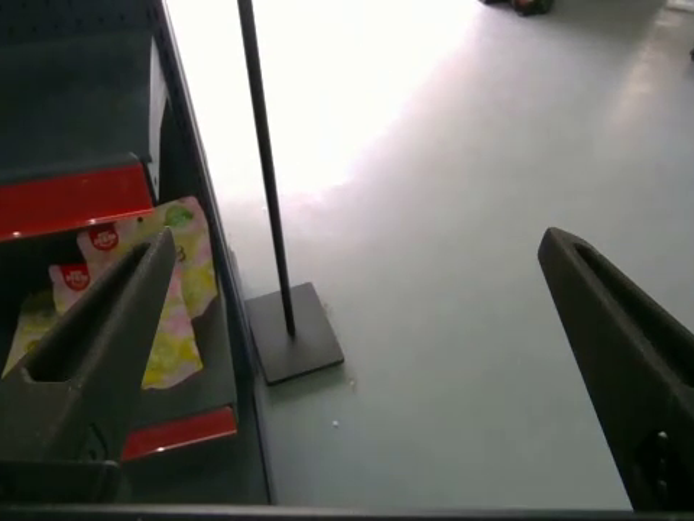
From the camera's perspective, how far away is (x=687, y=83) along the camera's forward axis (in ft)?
7.918

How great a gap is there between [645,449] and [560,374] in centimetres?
139.9

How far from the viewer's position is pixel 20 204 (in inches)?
13.28

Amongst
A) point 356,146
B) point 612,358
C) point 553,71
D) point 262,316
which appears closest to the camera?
point 612,358

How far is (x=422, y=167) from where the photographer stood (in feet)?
6.317

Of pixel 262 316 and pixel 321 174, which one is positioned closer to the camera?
pixel 262 316

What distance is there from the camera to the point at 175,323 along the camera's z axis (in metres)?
0.606

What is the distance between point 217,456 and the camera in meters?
0.972

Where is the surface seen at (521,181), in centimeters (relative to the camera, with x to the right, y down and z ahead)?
(67.6, -30.7, 189.6)

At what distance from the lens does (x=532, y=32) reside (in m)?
2.731

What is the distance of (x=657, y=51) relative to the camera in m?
2.611

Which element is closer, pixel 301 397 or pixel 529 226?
pixel 301 397

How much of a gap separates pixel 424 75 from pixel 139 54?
2.083 meters

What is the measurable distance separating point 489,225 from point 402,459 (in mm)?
912

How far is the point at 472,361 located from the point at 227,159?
1204 mm

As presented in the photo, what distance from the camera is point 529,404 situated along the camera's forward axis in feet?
4.194

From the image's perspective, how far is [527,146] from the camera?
2.040m

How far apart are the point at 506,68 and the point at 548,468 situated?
6.481 ft

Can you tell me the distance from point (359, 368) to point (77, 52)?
1.030 meters

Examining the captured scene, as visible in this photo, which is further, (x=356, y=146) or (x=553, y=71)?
(x=553, y=71)

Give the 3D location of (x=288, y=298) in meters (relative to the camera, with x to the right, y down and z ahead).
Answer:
(-0.147, 0.096, 1.179)

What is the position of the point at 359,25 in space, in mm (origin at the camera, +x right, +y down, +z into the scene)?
(68, -1345, 2722)

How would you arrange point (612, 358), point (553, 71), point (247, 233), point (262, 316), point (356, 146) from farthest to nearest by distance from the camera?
point (553, 71) → point (356, 146) → point (247, 233) → point (262, 316) → point (612, 358)
